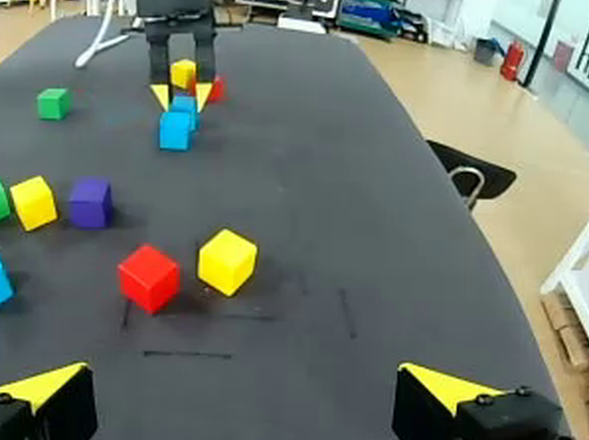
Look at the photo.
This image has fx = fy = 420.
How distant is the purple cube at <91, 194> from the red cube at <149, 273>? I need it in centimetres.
approx. 9.9 cm
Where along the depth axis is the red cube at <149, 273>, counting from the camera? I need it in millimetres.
approx. 271 mm
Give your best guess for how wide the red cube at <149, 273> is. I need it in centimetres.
approx. 4.3 cm
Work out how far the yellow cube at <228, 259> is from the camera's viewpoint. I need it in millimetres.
approx. 291 mm
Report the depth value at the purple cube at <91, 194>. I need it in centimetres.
approx. 32.1 cm
